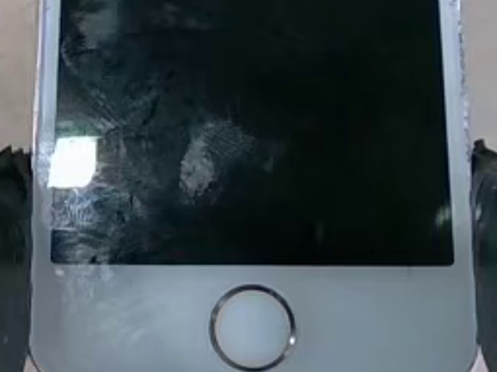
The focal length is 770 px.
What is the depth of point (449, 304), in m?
0.092
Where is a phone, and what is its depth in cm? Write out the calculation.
Location: (250, 203)
Endpoints: (41, 29), (458, 29)
Span in pixels = 458 - 41 = 417 px
Actual span ≈ 5.3 cm
Distance from the camera = focal length · actual span / span in pixels = 770 · 5.3 / 417 = 9.8 cm
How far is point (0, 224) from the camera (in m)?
0.083
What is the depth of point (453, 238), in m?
0.093
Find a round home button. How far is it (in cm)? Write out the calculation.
Location: (250, 322)
Endpoints: (211, 329), (295, 329)
Span in pixels = 295 - 211 = 84 px
Actual span ≈ 1.0 cm
Distance from the camera = focal length · actual span / span in pixels = 770 · 1.0 / 84 = 9.2 cm
